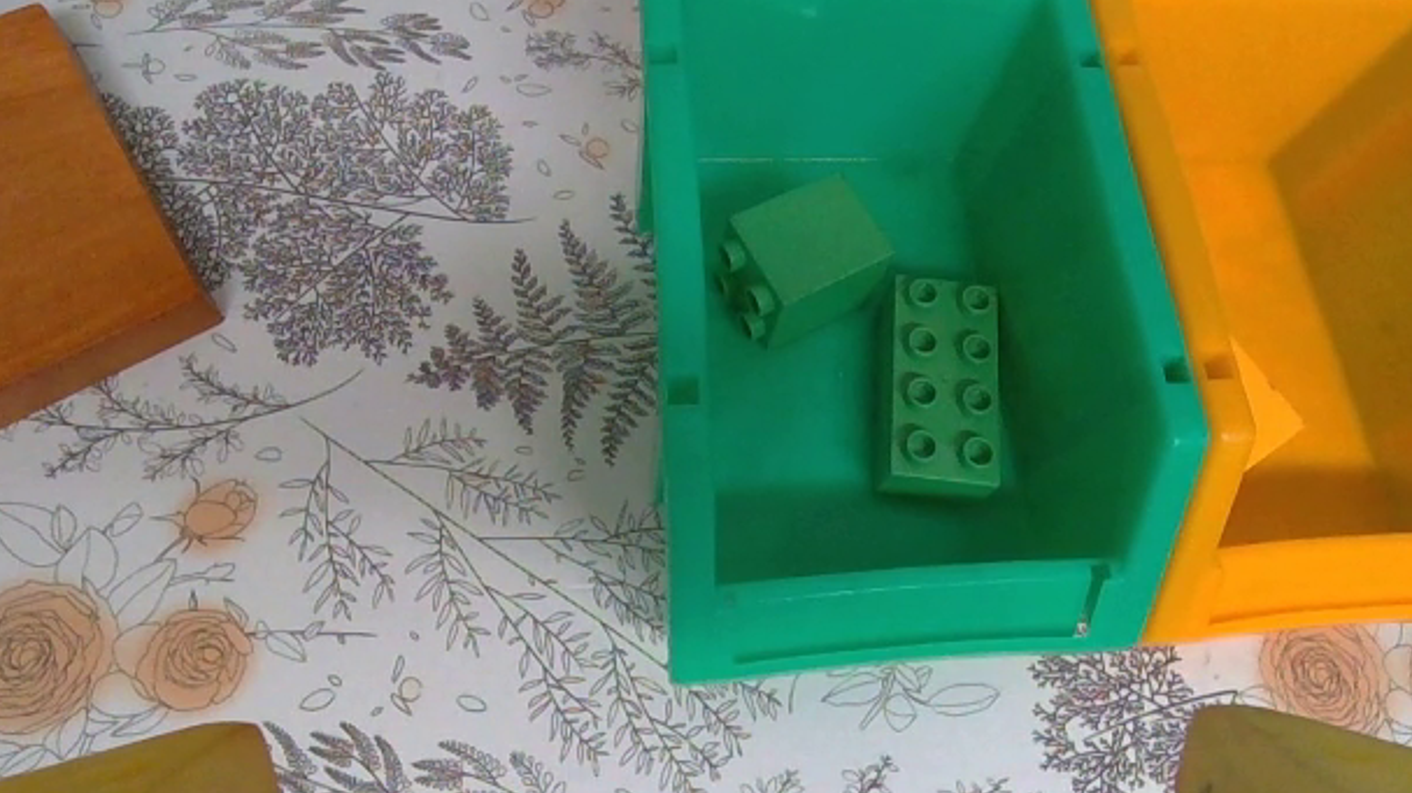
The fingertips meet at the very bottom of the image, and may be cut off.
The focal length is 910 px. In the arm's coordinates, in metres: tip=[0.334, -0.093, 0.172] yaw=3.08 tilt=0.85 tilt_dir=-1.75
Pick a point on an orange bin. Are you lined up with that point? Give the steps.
Orange bin: at (1282, 91)
Where the gripper would land, going straight down: (648, 786)
Error right in the picture ≈ 0.197 m
Error up in the picture ≈ 0.204 m
Picture right, in the arm's axes = (cos(yaw), sin(yaw)) = (cos(3.08), sin(3.08)) = (-0.998, 0.062)
Picture up, in the arm's axes = (-sin(yaw), cos(yaw)) = (-0.062, -0.998)
Move = error right × picture right + error up × picture up = 0.197 × (-0.998, 0.062) + 0.204 × (-0.062, -0.998) = (-0.209, -0.191) m
Goal = tip + move = (0.334, -0.093) + (-0.209, -0.191) = (0.125, -0.284) m
Distance to move = √((-0.209)² + (-0.191)²) = 0.283 m
Lined up (within 0.02 m)? 0.283 ≥ 0.02, so no
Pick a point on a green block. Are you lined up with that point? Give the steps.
Green block: at (940, 445)
Where the gripper would land, going straight down: (648, 786)
Error right in the picture ≈ 0.080 m
Error up in the picture ≈ 0.089 m
Picture right, in the arm's axes = (cos(yaw), sin(yaw)) = (cos(3.08), sin(3.08)) = (-0.998, 0.062)
Picture up, in the arm's axes = (-sin(yaw), cos(yaw)) = (-0.062, -0.998)
Move = error right × picture right + error up × picture up = 0.080 × (-0.998, 0.062) + 0.089 × (-0.062, -0.998) = (-0.085, -0.084) m
Goal = tip + move = (0.334, -0.093) + (-0.085, -0.084) = (0.249, -0.177) m
Distance to move = √((-0.085)² + (-0.084)²) = 0.120 m
Lined up (within 0.02 m)? 0.120 ≥ 0.02, so no
